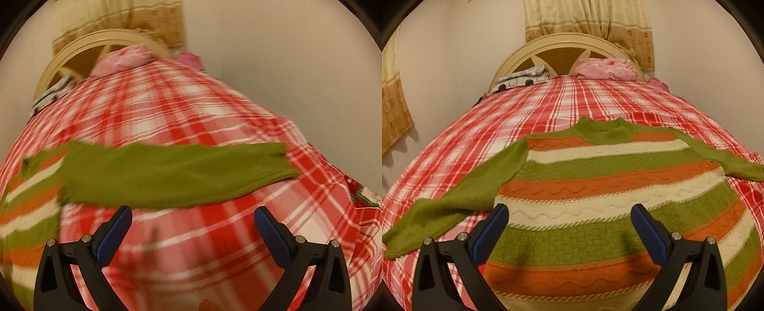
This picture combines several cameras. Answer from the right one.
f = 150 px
I'd like the distance from the camera to pixel <508, 251>. Answer: 131 mm
Tell me the distance between the camera and the green-orange-cream striped knit sweater at <597, 181>. Answer: 206 mm
Can you measure pixel <608, 212> to the green-orange-cream striped knit sweater at <597, 181>? Answer: 54 mm
Which one is more in the foreground, pixel <608, 212> or pixel <534, 133>? Answer: Pixel <608, 212>
